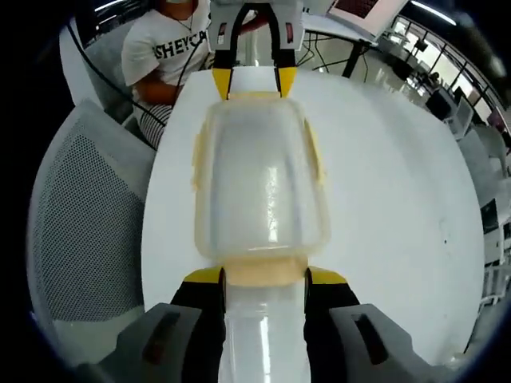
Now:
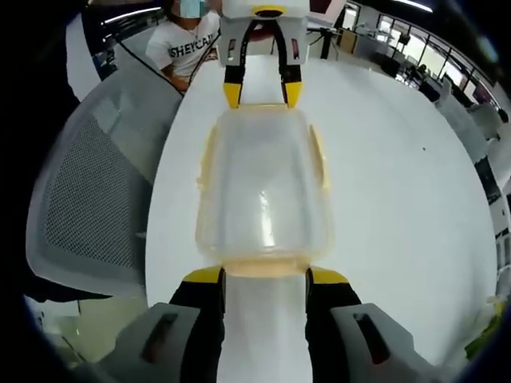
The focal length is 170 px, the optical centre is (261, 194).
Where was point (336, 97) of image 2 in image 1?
[375, 173]
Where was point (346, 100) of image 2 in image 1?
[386, 176]
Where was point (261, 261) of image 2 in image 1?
moved
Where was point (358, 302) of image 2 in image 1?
on the gripper
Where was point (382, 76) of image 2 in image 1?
[413, 106]
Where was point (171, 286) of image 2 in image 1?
out of view
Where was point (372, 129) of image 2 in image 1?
[405, 233]
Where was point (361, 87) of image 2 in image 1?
[399, 138]
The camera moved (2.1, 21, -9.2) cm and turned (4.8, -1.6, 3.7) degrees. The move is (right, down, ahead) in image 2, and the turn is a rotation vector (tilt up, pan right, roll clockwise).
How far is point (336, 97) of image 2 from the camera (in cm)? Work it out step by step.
In image 1: (375, 173)
Lens distortion: too large to triangulate
Depth by eye ≈ 34.1 cm
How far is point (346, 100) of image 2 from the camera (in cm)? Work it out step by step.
In image 1: (386, 176)
Lens distortion: too large to triangulate
Depth by eye ≈ 34.1 cm
